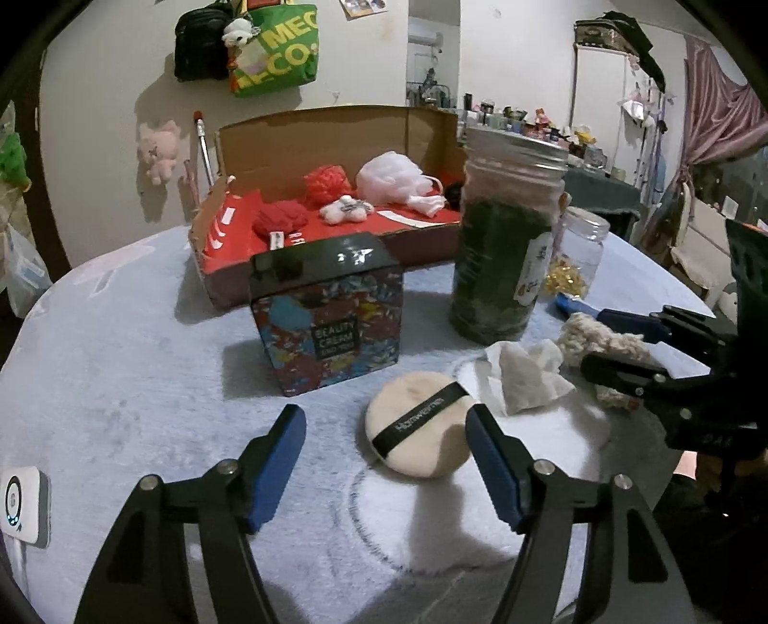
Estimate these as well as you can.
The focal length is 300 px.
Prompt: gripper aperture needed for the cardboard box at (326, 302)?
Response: 68 mm

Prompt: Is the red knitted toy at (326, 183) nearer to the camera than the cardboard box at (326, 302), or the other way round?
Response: the cardboard box

